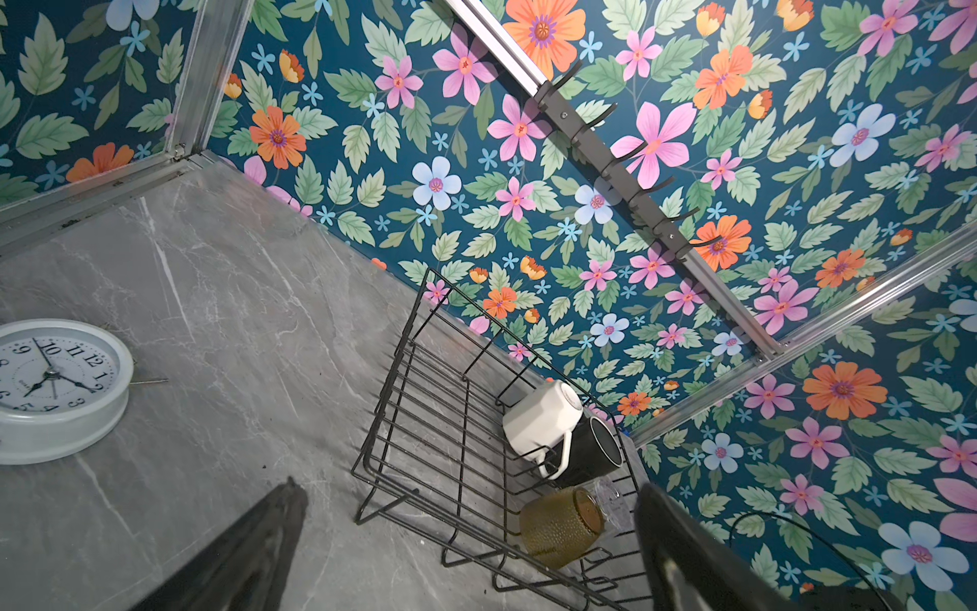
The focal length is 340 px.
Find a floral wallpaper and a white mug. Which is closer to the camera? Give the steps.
Floral wallpaper: pixel (89, 60), depth ≈ 36.2 cm
White mug: pixel (541, 421), depth ≈ 50.4 cm
Compare the depths: 36.2 < 50.4
Answer: floral wallpaper
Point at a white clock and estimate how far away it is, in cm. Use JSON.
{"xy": [66, 363], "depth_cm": 24.5}
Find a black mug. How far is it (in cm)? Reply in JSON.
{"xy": [595, 452], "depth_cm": 51.0}
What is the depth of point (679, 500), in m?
0.849
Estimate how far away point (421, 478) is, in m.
0.427
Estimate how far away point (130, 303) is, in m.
0.333
